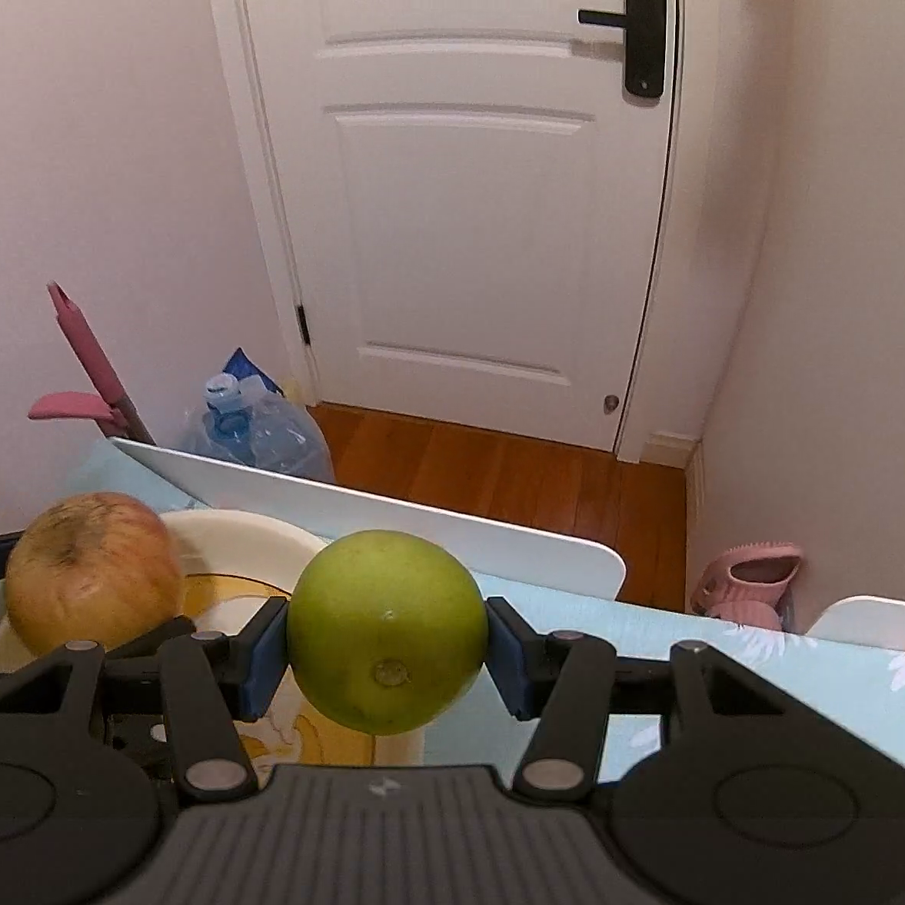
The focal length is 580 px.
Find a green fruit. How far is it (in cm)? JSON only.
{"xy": [387, 634], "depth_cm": 11.4}
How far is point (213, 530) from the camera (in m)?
0.26
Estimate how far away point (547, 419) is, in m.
1.31
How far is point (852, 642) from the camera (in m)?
0.20
